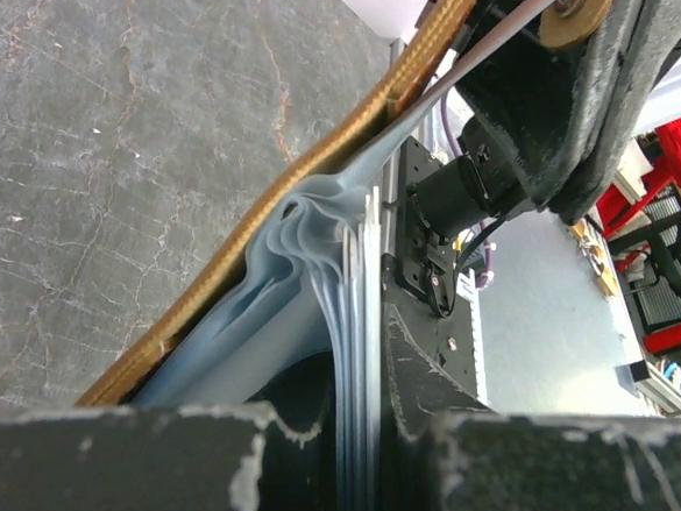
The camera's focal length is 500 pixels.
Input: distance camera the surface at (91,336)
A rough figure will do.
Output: I'd say 24 cm.
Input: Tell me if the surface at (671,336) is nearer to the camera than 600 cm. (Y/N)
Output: Y
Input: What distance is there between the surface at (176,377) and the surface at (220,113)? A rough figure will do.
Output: Looks like 29 cm.
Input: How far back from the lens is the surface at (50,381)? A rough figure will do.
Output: I'd say 22 cm.
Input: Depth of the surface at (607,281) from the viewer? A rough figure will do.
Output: 80 cm, roughly.
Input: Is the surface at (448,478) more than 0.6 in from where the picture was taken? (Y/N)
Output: Y
